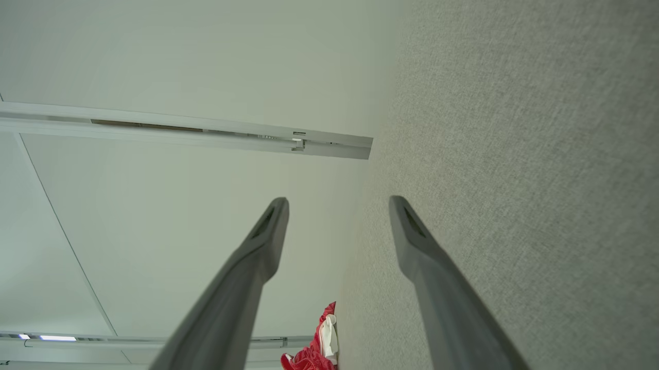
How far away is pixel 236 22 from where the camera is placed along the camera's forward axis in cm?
58.5

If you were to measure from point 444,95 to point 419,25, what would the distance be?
122mm

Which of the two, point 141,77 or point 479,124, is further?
point 141,77

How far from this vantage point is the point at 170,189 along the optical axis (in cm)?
79.3

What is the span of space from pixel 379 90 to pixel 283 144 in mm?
311

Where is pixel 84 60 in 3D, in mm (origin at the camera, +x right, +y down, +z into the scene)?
(-603, -305, 592)

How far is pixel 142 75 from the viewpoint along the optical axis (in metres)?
0.622

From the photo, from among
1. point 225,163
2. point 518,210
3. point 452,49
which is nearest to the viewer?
point 518,210

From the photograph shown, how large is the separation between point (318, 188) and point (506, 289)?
70.4 centimetres

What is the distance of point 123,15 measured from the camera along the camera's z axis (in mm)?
556

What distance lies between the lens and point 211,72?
0.633 metres

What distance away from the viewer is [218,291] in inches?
2.63

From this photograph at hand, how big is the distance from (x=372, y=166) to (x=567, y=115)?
0.300m

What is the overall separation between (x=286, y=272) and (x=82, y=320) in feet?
3.096

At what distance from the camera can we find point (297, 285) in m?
1.060

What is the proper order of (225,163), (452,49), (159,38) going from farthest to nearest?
(225,163) → (159,38) → (452,49)

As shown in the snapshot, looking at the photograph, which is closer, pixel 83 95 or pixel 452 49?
pixel 452 49

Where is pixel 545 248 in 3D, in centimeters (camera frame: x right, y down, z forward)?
(11.2, 3.3, 12.9)

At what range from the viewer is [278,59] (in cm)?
63.1

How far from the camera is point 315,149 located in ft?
2.531

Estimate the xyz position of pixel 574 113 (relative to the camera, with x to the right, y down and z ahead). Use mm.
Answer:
(119, -34, 119)

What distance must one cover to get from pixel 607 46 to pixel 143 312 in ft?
4.811

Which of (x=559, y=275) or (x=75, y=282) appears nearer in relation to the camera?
(x=559, y=275)
